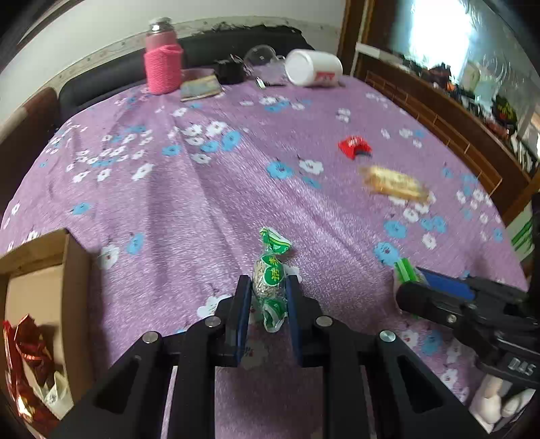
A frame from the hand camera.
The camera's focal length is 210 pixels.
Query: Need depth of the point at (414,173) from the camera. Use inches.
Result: 9.0 inches
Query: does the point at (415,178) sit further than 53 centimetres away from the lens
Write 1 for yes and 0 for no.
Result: 0
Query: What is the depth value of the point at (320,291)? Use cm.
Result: 13.7 centimetres
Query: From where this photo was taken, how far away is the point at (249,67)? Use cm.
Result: 36.4 centimetres
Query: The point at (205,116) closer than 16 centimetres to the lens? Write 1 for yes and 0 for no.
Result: 0
